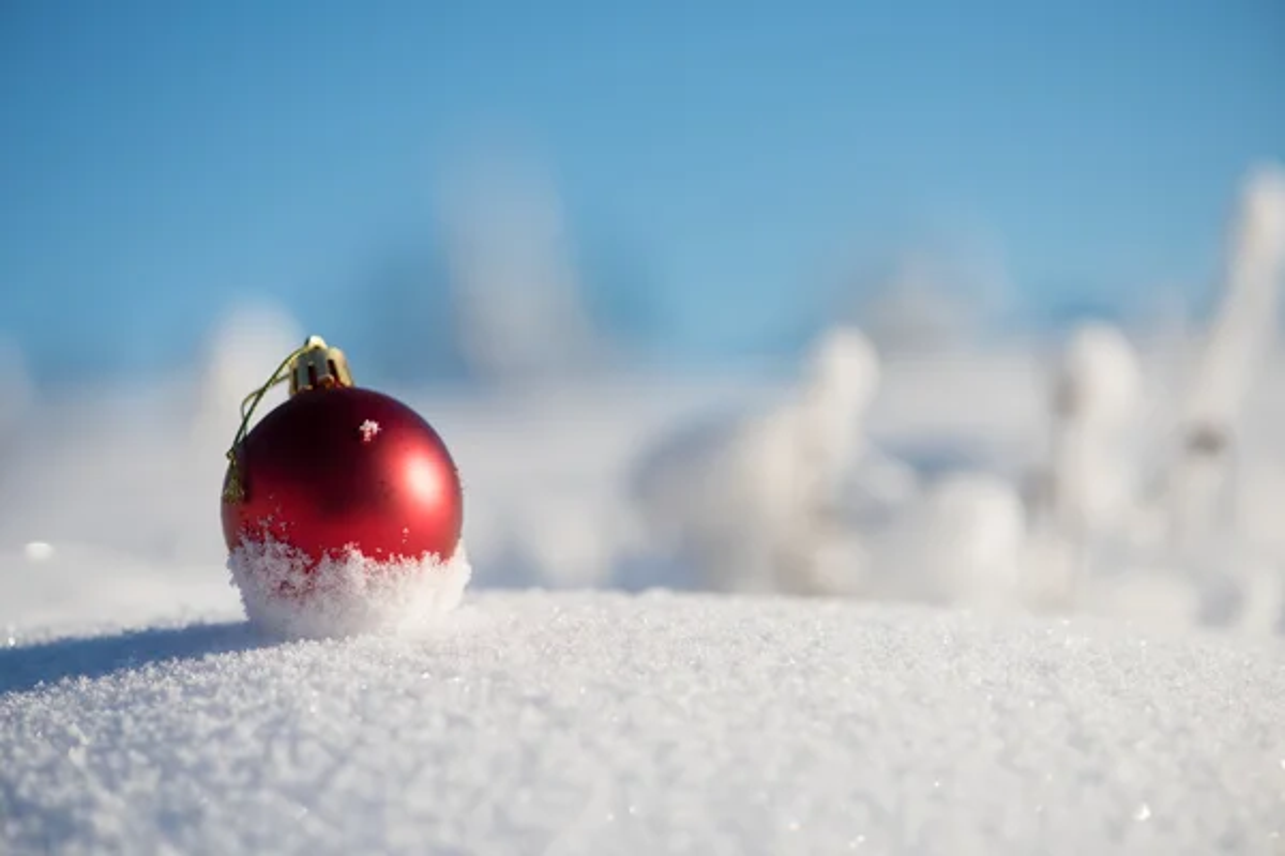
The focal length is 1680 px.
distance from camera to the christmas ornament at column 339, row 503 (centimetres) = 41
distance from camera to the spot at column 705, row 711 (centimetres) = 36
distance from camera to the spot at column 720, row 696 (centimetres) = 37
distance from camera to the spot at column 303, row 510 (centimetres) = 41
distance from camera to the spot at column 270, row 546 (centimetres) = 42
